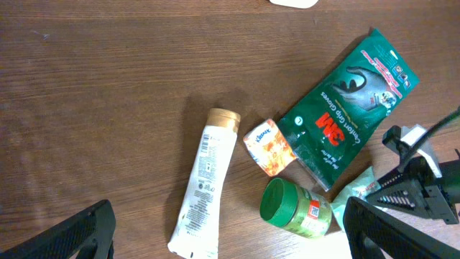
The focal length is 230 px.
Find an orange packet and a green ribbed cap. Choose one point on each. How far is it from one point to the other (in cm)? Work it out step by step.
Orange packet: at (267, 144), depth ≈ 35.2 cm
Green ribbed cap: at (278, 205), depth ≈ 31.5 cm
Offset across the image ≈ 8.0 cm
Depth offset = 35.2 - 31.5 = 3.7 cm
Total distance = sqrt(offset across the image^2 + depth offset^2) = sqrt(8.0^2 + 3.7^2) = 8.8 cm
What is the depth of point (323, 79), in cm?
42.0
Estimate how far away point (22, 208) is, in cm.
29.4
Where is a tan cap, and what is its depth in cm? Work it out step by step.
Position in the image: (223, 118)
Edge pixels: (207, 115), (239, 123)
Apparent size = sqrt((239 - 207)^2 + (123 - 115)^2) = 33 px
True size ≈ 4.6 cm
Depth = focal length * true size / apparent size = 230 * 4.6 / 33 = 32.1 cm
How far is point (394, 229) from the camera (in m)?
0.070
